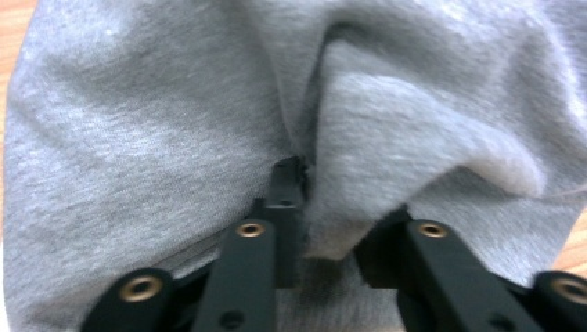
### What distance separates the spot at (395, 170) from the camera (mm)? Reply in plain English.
The spot at (395, 170) has a depth from the camera of 76 millimeters.

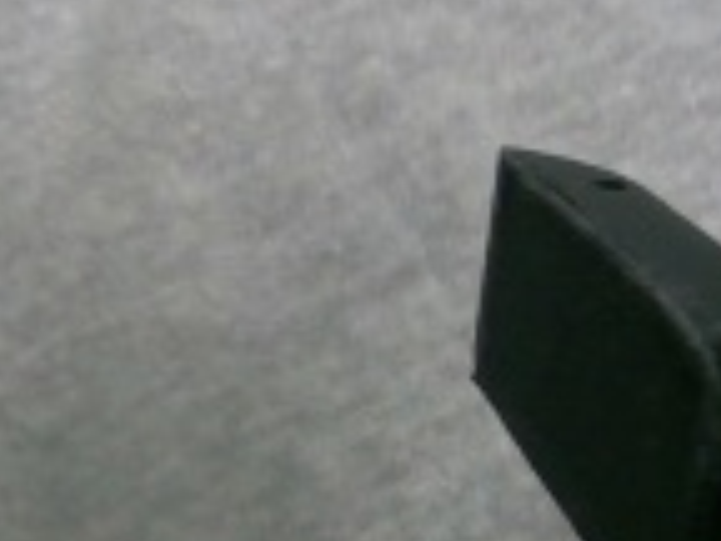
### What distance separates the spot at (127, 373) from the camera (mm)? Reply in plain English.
The spot at (127, 373) has a depth from the camera of 129 millimeters.

